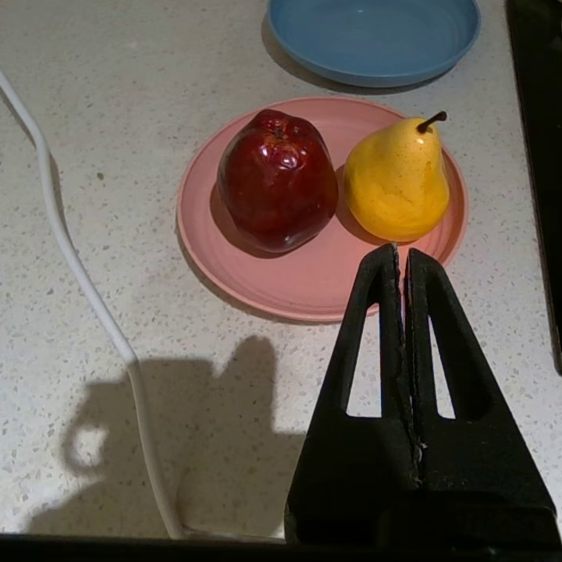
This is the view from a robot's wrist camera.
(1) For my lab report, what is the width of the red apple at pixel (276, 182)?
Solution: 2.4 inches.
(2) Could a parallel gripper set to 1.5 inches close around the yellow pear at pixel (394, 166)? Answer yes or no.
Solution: No.
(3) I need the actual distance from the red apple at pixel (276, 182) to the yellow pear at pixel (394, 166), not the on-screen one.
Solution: 2.6 inches.
